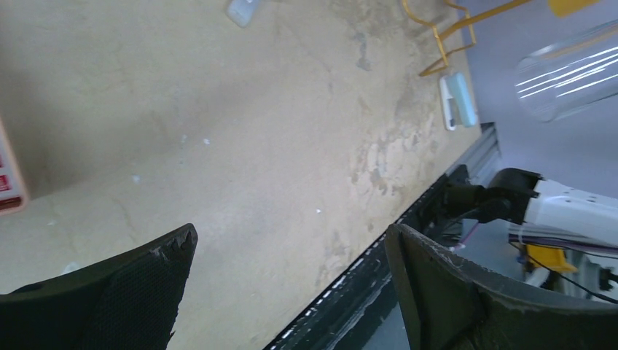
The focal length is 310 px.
what is distance between point (x=141, y=165) and point (x=307, y=305)
Answer in millimeters. Reply in plain English.
I get 250 mm.
Tell me the distance from the viewpoint to point (x=167, y=143). Answer in millimeters. Reply in plain English.
Roughly 283 mm from the viewpoint.
Which is closer to where the photo was taken from, point (x=117, y=260) or point (x=123, y=215)? Reply in plain English.
Point (x=117, y=260), by the look of it.
How much distance lies between point (x=167, y=143) and point (x=475, y=327), point to point? Answer in millimeters. Reply in plain English.
I'd say 277 mm.
Not the pixel distance, the real one: how far is point (x=123, y=215) from point (x=7, y=202)? Answer in millimeters. Reply in plain English.
It's about 72 mm.
Checking: how far is point (x=7, y=202) from my camera right now? Answer in millimeters. Reply in plain English.
I'd say 201 mm.
please estimate depth for point (x=307, y=305)
Answer in millimeters. Reply in plain English.
The depth is 389 mm.
